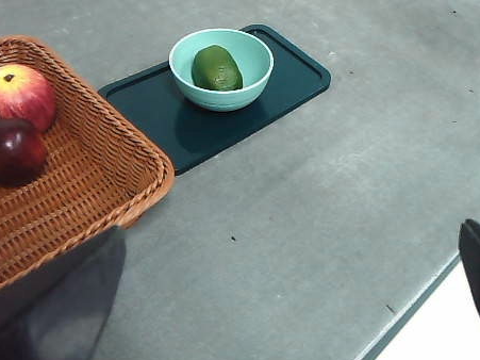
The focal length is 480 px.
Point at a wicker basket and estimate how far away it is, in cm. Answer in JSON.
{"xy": [105, 173], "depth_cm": 49.3}
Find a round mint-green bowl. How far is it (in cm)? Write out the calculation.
Position in the image: (251, 54)
Edge pixels: (171, 69), (271, 69)
Apparent size = 271 − 171 = 100 px
Physical size ≈ 11.9 cm
Depth = focal length × physical size ÷ apparent size = 480 × 11.9 ÷ 100 = 57.1 cm
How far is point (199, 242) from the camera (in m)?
0.463
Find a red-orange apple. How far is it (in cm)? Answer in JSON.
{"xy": [13, 90], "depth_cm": 47.3}
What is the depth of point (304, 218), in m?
0.493
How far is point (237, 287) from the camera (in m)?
0.436
